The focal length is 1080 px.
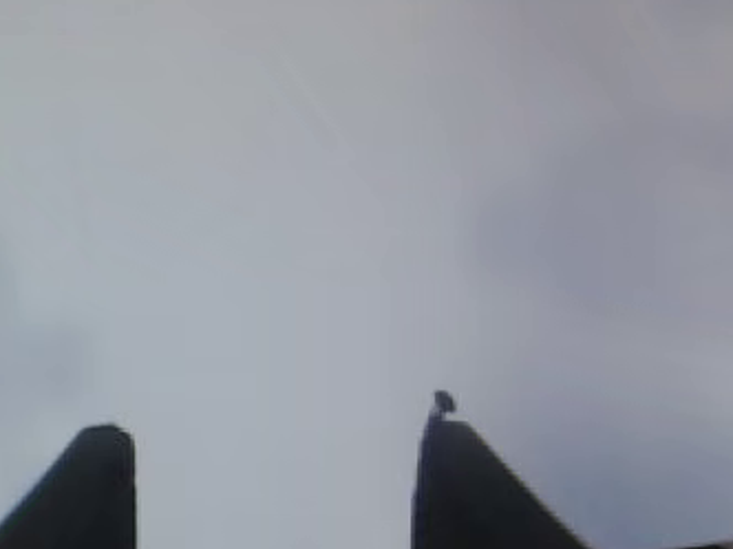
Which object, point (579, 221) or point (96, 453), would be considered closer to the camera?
point (96, 453)

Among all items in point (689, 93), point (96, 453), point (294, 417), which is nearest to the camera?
point (96, 453)

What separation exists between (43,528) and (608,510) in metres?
0.291

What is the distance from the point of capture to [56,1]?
1.163ft

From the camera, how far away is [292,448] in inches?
13.59

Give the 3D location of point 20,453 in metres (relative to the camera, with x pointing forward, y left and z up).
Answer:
(0.331, 0.107, -0.055)

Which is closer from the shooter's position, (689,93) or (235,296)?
(235,296)

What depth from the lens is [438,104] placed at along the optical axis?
37.1 cm

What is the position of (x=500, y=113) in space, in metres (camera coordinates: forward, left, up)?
(0.374, -0.045, 0.055)

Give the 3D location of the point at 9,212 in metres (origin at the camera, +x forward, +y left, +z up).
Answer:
(0.341, 0.115, 0.020)

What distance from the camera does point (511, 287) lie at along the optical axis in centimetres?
36.5

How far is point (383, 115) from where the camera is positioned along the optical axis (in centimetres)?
36.7

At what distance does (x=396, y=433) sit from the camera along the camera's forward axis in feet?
1.153

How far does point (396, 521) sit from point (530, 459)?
0.048m

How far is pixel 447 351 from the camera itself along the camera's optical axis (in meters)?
0.358

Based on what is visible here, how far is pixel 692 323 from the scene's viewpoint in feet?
1.226

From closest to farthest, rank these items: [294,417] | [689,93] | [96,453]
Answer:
[96,453], [294,417], [689,93]

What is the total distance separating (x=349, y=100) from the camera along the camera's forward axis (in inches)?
14.41

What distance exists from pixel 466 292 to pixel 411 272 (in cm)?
1.9

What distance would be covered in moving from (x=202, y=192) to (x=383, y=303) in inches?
2.74

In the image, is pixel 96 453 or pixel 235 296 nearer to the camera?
pixel 96 453

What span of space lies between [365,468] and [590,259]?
0.337ft
